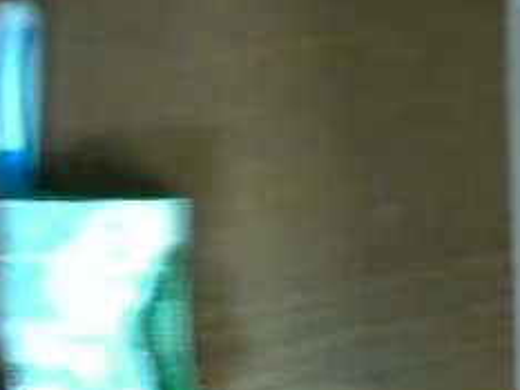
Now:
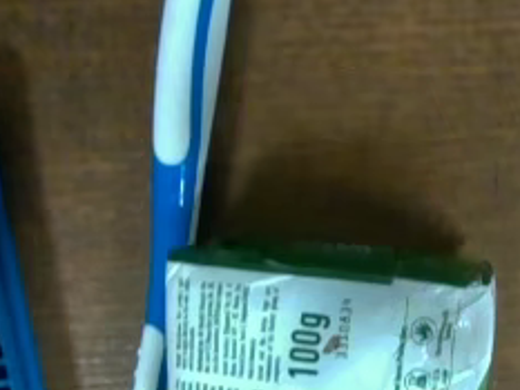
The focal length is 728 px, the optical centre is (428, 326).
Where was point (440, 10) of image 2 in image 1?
[147, 60]
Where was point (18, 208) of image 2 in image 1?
out of view
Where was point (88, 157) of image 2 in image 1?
out of view
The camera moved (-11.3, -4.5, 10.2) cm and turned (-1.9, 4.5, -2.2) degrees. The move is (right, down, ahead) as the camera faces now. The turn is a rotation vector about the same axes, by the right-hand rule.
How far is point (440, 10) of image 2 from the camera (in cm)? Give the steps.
In image 1: (147, 60)
Lens distortion: small
Corrected for the turn = (147, 60) rotated by (1.9, -4.5, 2.2) degrees = (86, 10)
Disparity in x = 86 − 440 = -354 px
Pixels from centre = 86 − 428 = -342 px
Depth = (focal length × move right − pixels from centre × move ahead) ÷ disparity = (728 × (-11.3) − (-342) × 10.2) ÷ (-354) = (-8226.4 − (-3488.4)) ÷ (-354) = -4738 ÷ (-354) = 13.4 cm
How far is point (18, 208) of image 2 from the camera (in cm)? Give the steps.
In image 1: out of view, so can't triangulate
Depth by eye ≈ 14.4 cm
